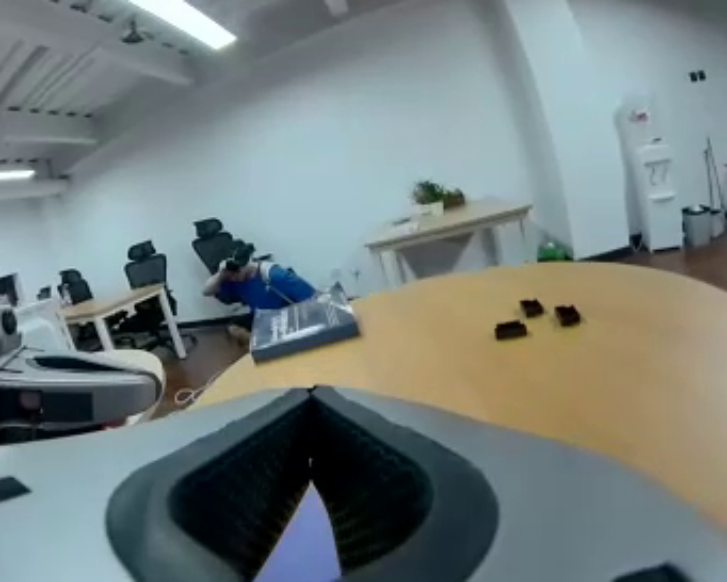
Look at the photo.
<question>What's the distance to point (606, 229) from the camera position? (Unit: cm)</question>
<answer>235.6 centimetres</answer>
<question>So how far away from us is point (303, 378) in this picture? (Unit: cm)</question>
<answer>61.1 centimetres</answer>
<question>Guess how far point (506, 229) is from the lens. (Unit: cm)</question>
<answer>266.8 centimetres</answer>
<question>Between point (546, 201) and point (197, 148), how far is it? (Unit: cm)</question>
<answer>341.7 centimetres</answer>
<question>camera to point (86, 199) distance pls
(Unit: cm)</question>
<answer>331.1 centimetres</answer>
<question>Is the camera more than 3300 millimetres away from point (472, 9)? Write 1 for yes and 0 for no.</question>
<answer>0</answer>
